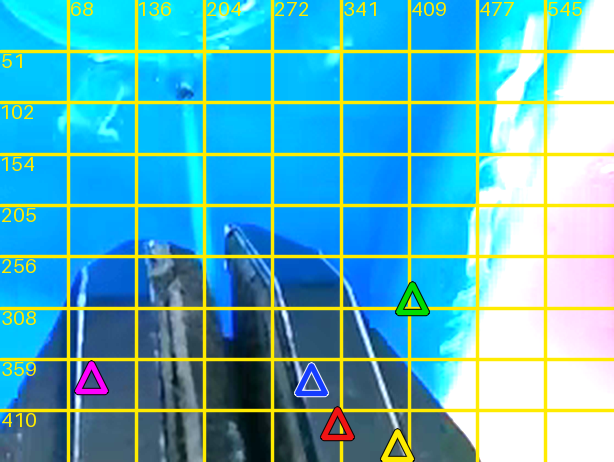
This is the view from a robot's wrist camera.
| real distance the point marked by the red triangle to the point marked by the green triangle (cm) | 3.6 |
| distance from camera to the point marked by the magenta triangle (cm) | 6.4 |
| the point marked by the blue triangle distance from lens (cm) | 6.5 |
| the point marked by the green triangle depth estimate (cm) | 9.7 |
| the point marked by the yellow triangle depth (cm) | 6.3 |
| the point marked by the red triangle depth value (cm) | 6.3 |
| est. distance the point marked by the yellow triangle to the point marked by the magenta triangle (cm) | 2.3 |
